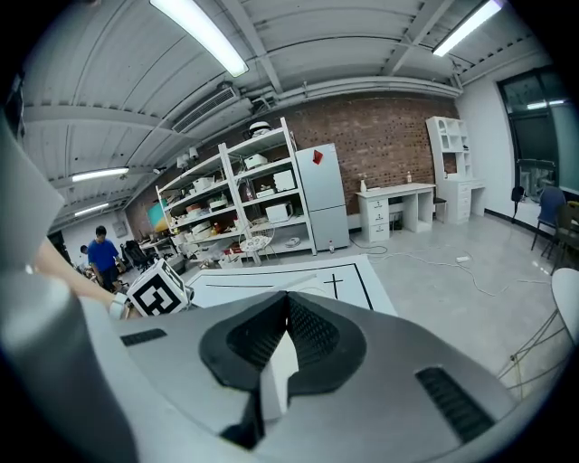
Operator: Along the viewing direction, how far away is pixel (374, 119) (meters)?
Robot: 1.781
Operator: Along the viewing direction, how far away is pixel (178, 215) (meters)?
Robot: 2.786
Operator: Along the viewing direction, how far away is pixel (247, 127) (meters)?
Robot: 2.196
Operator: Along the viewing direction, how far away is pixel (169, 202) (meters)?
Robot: 2.414
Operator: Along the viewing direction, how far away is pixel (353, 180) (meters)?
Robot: 2.199
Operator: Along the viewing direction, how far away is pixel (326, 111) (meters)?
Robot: 1.896
